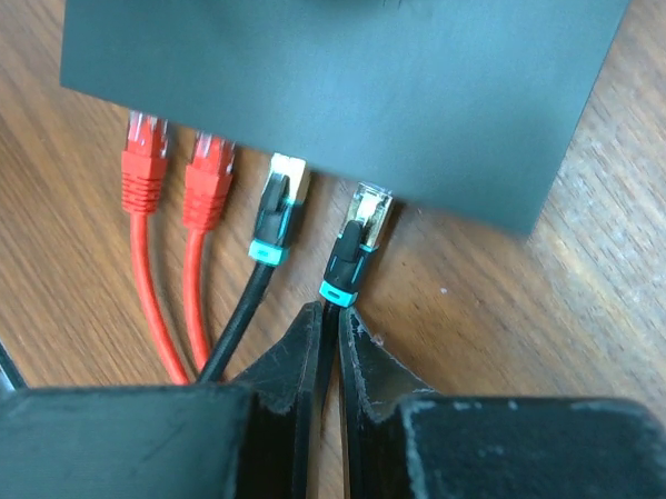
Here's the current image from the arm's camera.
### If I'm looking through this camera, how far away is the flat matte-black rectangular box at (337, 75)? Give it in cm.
About 11.8 cm from the camera.

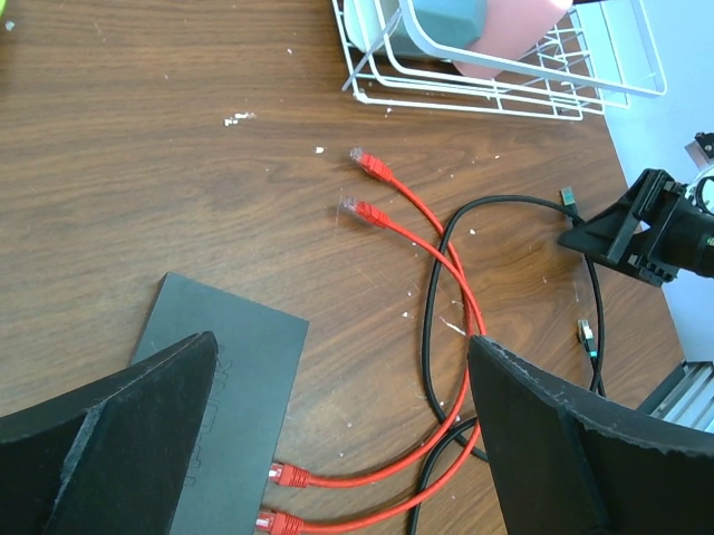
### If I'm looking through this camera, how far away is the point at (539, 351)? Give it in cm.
About 47.3 cm from the camera.

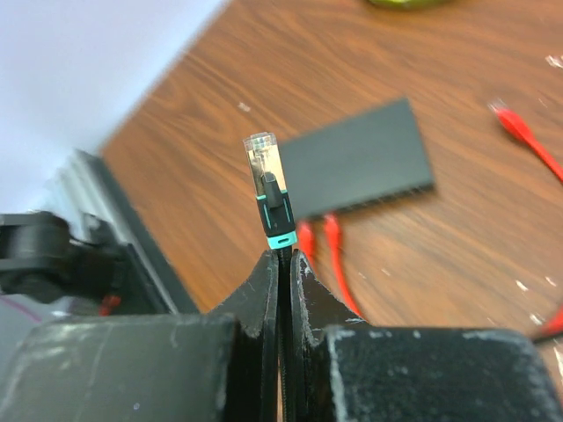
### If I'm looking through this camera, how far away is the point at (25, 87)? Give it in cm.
About 53.1 cm from the camera.

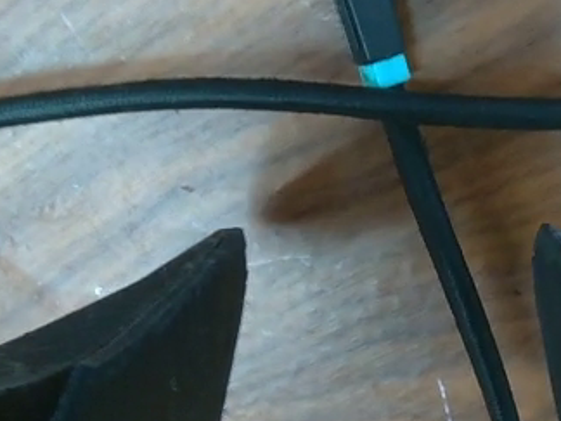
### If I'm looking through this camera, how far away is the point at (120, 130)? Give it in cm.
About 16.3 cm from the camera.

